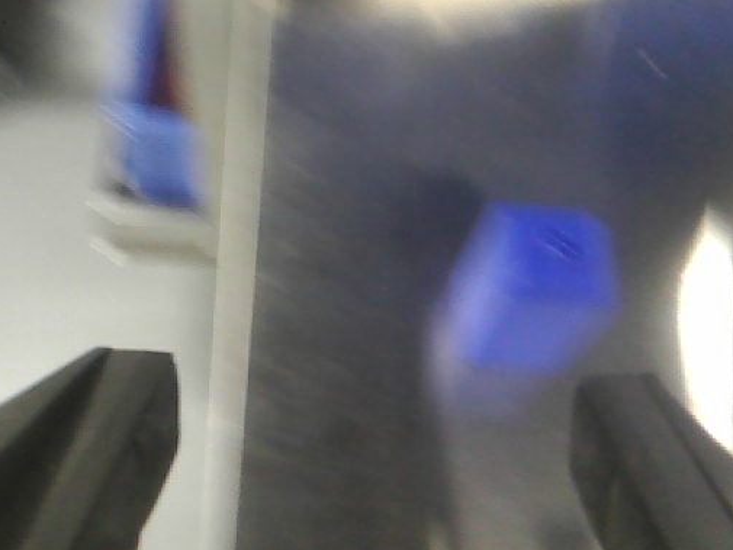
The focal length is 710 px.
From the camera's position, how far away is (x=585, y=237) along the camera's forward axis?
11.08 inches

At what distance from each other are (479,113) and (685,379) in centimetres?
17.6

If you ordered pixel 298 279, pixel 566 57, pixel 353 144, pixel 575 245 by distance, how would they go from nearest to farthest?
pixel 575 245
pixel 298 279
pixel 353 144
pixel 566 57

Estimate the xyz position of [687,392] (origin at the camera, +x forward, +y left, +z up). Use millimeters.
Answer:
(334, -148, -54)

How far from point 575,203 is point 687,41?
16.9 cm

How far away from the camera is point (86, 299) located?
1095 millimetres

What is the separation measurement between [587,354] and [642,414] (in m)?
0.244

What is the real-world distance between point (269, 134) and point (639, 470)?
31.0 cm

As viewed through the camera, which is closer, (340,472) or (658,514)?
(658,514)

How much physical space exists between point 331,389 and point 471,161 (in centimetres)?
15.0

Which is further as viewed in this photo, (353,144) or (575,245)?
(353,144)

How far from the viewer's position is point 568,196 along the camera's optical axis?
0.380 meters

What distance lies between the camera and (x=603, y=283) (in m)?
0.270

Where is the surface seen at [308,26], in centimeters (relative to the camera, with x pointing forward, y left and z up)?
(41.6, 3.4, 14.7)

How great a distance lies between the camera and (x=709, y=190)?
39.4 centimetres

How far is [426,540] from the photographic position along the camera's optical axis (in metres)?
0.289

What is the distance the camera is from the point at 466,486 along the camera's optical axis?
0.989 feet

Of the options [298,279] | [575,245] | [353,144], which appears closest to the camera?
[575,245]

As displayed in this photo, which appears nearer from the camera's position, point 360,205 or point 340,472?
point 340,472

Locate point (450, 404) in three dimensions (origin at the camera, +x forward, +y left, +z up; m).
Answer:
(0.316, -0.037, -0.057)

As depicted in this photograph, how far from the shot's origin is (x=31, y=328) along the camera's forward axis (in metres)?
1.063

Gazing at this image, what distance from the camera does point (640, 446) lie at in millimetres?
96

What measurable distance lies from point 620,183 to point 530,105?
69 millimetres
